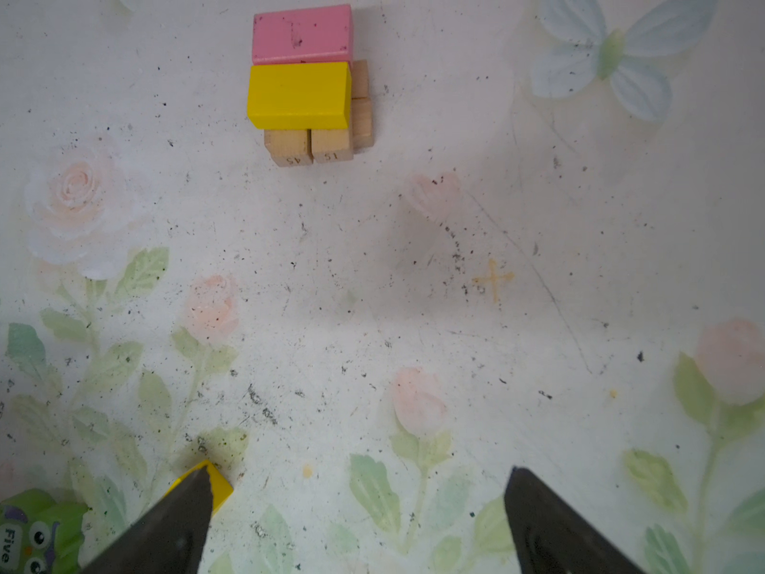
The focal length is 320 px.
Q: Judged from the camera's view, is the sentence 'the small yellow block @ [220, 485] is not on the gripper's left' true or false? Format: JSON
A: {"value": "false"}
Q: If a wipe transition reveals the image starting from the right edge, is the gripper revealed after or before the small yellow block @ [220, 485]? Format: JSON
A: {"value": "before"}
